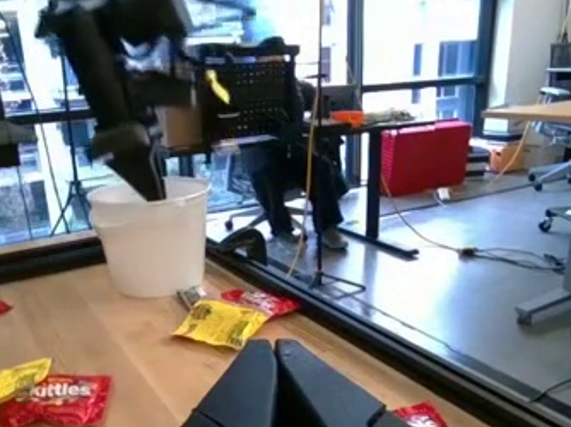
The physical width of the white bucket comes out to 12 cm.
Out of the red packet at column 429, row 415 and the white bucket, closest to the camera is the red packet.
